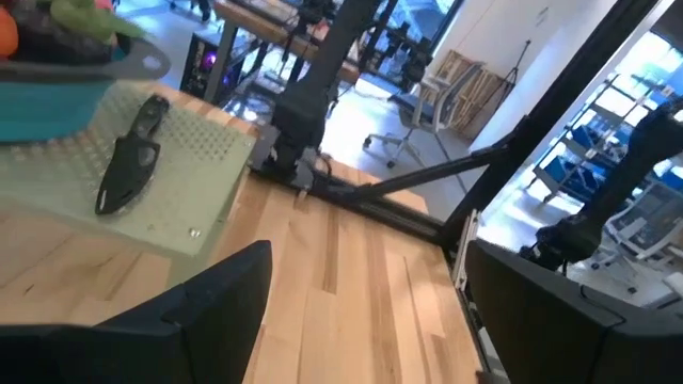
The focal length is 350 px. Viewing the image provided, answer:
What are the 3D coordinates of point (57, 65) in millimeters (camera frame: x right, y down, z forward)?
(-187, -85, 223)

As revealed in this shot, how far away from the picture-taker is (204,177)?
32.9 cm

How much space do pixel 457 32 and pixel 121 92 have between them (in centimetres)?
446.4

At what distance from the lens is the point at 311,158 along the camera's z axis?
0.626 metres

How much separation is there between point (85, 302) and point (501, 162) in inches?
24.12

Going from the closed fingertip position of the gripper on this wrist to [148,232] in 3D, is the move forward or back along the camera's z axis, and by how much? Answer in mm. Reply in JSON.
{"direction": "forward", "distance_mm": 143}

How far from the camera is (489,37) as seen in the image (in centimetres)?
410.3

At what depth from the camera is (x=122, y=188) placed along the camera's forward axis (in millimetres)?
258

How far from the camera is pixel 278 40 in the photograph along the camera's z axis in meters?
1.645

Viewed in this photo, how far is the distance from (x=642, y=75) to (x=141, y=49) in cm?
523.5

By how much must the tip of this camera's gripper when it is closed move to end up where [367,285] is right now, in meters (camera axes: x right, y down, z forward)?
(0.026, 0.116, 0.410)

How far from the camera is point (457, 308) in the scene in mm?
572

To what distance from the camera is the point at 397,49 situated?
7.523 ft

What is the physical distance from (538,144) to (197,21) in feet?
13.013

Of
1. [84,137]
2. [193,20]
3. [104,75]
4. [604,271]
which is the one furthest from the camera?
[193,20]

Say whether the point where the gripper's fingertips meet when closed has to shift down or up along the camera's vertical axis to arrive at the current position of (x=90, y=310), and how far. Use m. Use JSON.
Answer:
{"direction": "down", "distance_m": 0.089}

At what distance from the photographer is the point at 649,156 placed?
2.008ft

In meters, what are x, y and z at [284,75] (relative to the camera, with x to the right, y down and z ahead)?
(-0.508, -1.030, 2.952)

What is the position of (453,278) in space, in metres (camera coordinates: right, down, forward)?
(0.201, 0.153, 0.634)

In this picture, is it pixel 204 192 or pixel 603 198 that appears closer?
pixel 204 192

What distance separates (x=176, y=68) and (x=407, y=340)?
9.122 ft

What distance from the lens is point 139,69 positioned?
26.4 cm

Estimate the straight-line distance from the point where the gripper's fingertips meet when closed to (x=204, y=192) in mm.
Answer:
246

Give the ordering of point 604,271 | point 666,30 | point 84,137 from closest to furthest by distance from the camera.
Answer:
1. point 84,137
2. point 604,271
3. point 666,30

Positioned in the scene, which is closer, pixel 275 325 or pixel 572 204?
pixel 275 325

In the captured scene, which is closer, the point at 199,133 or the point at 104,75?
the point at 104,75

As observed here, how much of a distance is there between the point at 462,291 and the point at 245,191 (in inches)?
16.45
